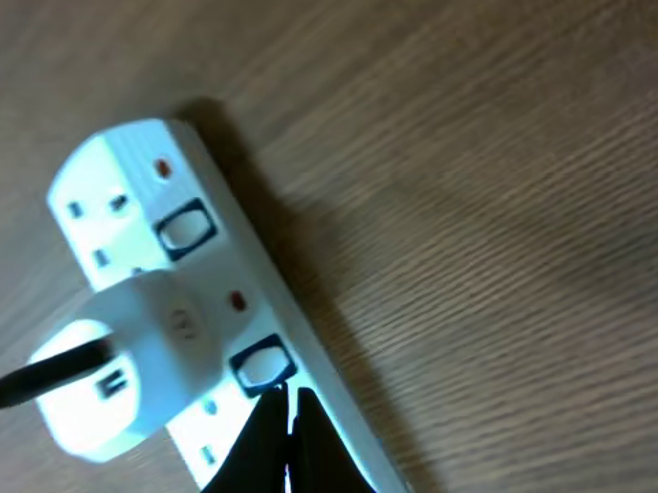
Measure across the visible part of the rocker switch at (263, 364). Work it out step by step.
Real size ≈ 2.0 cm
Edge pixels: (237, 379), (288, 351)
Apparent size = √((288 − 237)² + (379 − 351)²) = 58 px
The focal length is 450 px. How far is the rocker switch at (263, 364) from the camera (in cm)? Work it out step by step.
Depth = focal length × real size ÷ apparent size = 450 × 2.0 ÷ 58 = 15.5 cm
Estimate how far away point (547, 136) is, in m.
0.121
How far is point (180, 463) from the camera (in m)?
0.206
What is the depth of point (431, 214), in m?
0.139
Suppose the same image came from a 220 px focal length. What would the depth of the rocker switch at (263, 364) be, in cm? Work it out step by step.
Depth = focal length × real size ÷ apparent size = 220 × 2.0 ÷ 58 = 7.6 cm
